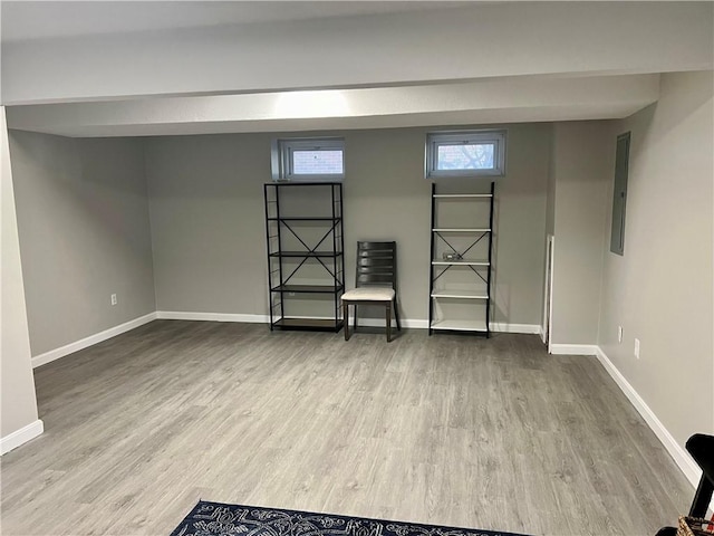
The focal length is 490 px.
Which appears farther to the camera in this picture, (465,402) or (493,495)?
(465,402)

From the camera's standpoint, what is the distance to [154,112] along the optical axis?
3.86 meters

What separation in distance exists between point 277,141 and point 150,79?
313 centimetres

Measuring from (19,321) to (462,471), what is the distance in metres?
2.80

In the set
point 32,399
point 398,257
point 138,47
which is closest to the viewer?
point 138,47

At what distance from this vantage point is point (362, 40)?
237cm

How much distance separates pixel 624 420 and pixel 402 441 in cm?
152

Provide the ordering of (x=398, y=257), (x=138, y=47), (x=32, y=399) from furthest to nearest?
(x=398, y=257), (x=32, y=399), (x=138, y=47)

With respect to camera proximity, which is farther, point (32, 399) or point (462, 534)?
point (32, 399)

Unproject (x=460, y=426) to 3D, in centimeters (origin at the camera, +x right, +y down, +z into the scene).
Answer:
(68, 104, 320)

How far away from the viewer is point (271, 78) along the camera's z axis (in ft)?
8.13

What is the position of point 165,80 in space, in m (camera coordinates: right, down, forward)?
(-1.02, -0.99, 2.59)

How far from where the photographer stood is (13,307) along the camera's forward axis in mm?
2961

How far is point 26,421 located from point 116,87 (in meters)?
2.13

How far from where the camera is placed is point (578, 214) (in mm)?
4438

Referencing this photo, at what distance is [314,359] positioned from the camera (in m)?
4.59

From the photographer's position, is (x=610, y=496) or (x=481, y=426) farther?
(x=481, y=426)

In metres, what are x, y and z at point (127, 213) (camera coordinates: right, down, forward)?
(-2.63, -0.62, 5.57)

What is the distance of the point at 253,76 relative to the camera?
2.49 m

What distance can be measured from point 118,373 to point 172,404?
3.21 feet

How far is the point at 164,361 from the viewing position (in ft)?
15.0

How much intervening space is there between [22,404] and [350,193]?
364 cm

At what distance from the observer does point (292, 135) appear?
5555 mm
